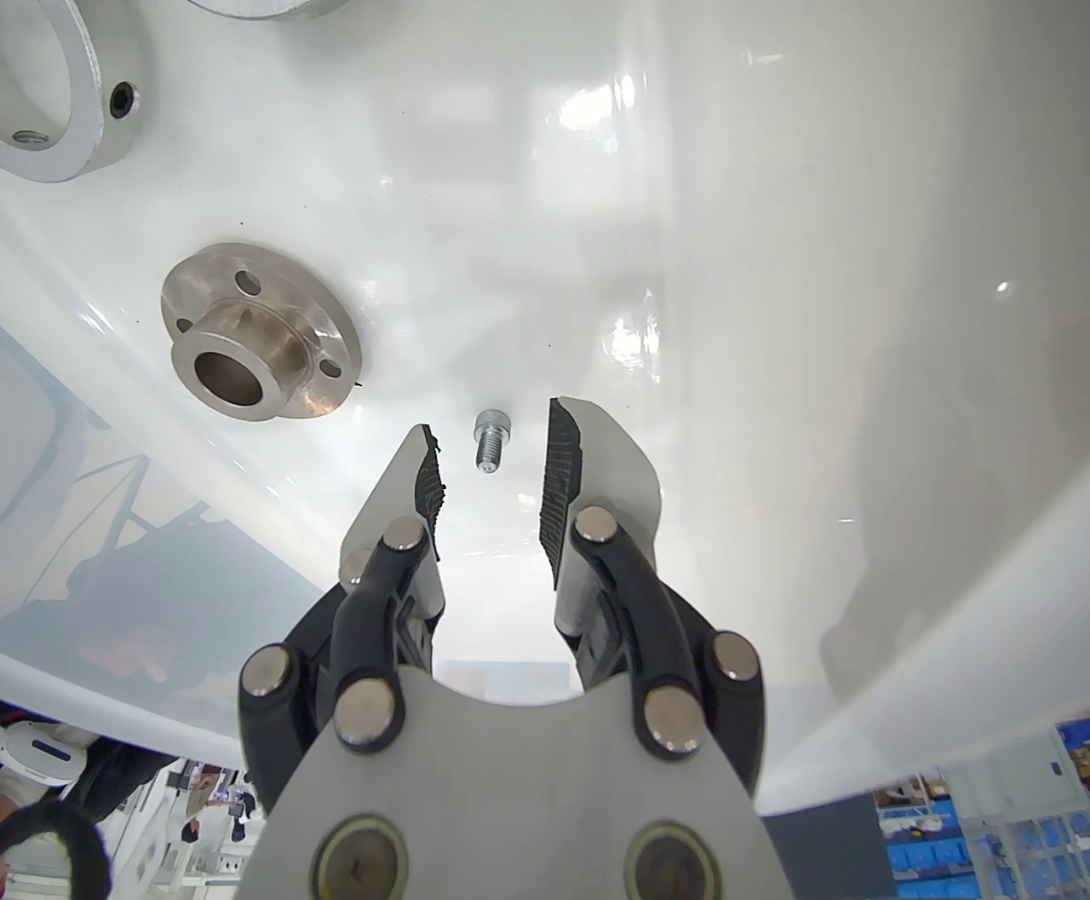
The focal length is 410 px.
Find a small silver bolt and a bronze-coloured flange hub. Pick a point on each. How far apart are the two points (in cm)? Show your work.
Small silver bolt: pixel (487, 442), depth ≈ 13.4 cm
Bronze-coloured flange hub: pixel (257, 343), depth ≈ 10.4 cm
Gap in the image plane ≈ 6.1 cm
Depth gap = 13.4 - 10.4 = 3.0 cm
Straight-line distance = √(gap in the image plane² + depth gap²) = √(6.1² + 3.0²) = 6.8 cm
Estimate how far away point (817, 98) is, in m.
0.072
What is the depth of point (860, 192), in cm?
8.3
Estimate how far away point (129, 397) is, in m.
0.153
